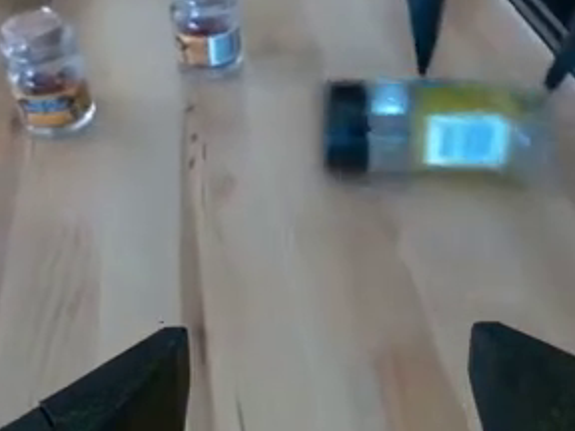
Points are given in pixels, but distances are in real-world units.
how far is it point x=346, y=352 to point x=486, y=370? approx 15.9 cm
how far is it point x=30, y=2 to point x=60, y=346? approx 30.8 cm
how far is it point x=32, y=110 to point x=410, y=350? approx 23.1 cm
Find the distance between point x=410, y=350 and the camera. The depth is 25.5 cm.
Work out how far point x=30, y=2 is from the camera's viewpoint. Looks like 46.5 cm.
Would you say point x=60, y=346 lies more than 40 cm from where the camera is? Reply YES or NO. NO
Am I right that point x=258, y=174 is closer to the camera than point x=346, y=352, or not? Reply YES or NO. NO
